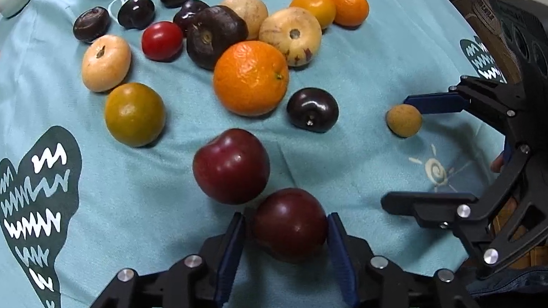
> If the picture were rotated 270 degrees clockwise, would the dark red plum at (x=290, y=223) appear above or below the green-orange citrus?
Above.
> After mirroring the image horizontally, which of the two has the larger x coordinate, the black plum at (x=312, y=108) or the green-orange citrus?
The green-orange citrus.
